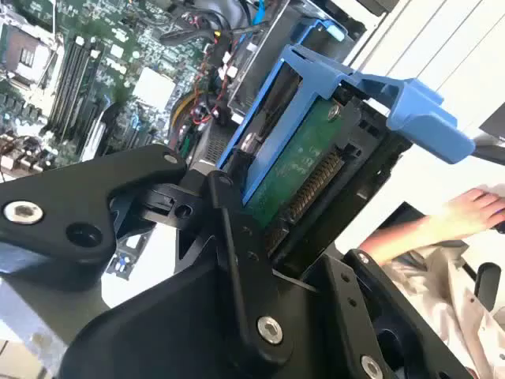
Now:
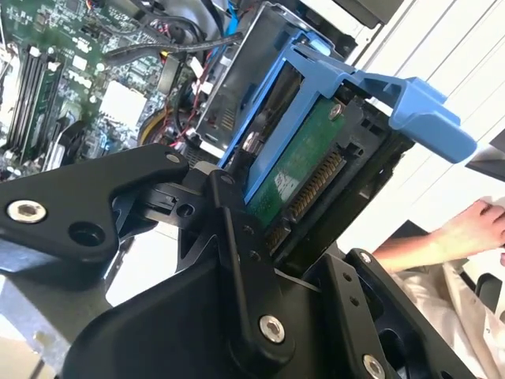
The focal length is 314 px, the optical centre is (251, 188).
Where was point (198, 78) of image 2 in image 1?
[225, 63]
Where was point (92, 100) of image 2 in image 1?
[126, 85]
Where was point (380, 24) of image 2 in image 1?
[385, 13]
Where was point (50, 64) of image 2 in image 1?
[92, 51]
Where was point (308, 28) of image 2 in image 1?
[325, 17]
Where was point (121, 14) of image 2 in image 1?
[156, 8]
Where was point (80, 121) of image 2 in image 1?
[116, 104]
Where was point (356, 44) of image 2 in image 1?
[365, 29]
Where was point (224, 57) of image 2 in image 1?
[251, 43]
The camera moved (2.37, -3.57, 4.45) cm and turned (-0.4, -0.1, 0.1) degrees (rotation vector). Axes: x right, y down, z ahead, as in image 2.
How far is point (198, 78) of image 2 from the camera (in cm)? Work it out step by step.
Match in image 1: (225, 63)
Lens distortion: small
Without the rotation = (225, 63) rotated by (0.4, 0.1, -0.1) degrees = (225, 61)
Shift in x = 225 − 198 = 27 px
Pixels from centre = 225 − 251 = -26 px
Depth = (focal length × move right − pixels from centre × move ahead) / shift = (314 × 2.37 − (-26) × 4.45) / 27 = (744.18 − (-115.7)) / 27 = 859.88 / 27 = 31.8 cm
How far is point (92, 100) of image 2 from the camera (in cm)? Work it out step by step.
Match in image 1: (126, 85)
Lens distortion: small
Without the rotation = (126, 85) rotated by (0.4, 0.1, -0.1) degrees = (126, 83)
Shift in x = 126 − 92 = 34 px
Pixels from centre = 126 − 251 = -125 px
Depth = (focal length × move right − pixels from centre × move ahead) / shift = (314 × 2.37 − (-125) × 4.45) / 34 = (744.18 − (-556.25)) / 34 = 1300.43 / 34 = 38.2 cm
